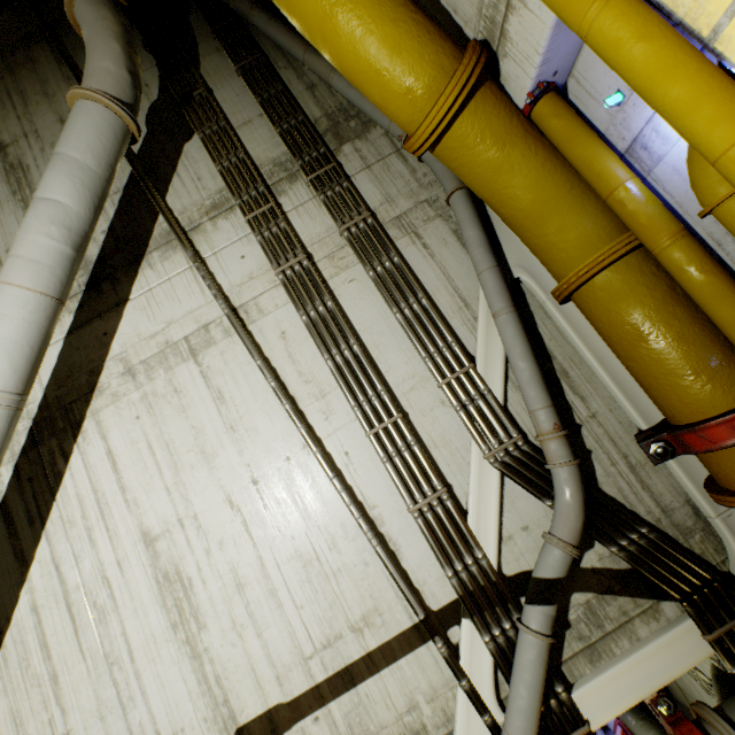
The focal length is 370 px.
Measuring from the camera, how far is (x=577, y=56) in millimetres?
3031

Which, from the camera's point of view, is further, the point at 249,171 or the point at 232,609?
the point at 249,171

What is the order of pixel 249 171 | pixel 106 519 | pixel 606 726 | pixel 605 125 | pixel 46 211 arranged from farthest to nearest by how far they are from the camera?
pixel 606 726 > pixel 249 171 > pixel 106 519 > pixel 46 211 > pixel 605 125

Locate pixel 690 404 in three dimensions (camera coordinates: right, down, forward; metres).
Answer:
(2.64, 0.30, 3.00)

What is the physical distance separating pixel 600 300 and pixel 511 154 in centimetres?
152

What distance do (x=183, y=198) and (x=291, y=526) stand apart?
4322 millimetres

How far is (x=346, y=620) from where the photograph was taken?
3.54 meters

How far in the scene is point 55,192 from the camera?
3416 mm

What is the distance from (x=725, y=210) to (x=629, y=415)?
2057 mm

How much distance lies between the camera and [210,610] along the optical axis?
3.67 meters

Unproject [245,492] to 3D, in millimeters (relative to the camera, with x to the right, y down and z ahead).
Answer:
(-1297, 1321, 3896)

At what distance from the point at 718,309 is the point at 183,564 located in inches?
204

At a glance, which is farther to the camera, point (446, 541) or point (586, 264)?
point (446, 541)

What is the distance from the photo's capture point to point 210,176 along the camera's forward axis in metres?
4.87

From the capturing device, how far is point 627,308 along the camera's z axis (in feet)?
10.3

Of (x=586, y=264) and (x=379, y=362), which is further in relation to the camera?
(x=379, y=362)

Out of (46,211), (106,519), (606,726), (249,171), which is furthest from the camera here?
(606,726)

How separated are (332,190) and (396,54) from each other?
1.72 m

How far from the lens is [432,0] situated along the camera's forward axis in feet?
11.6

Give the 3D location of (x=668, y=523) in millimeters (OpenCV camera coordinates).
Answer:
(2845, 1469, 3469)

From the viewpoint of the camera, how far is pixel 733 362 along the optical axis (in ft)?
9.41

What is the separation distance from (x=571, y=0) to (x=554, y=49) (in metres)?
1.00

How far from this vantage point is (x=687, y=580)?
3240mm
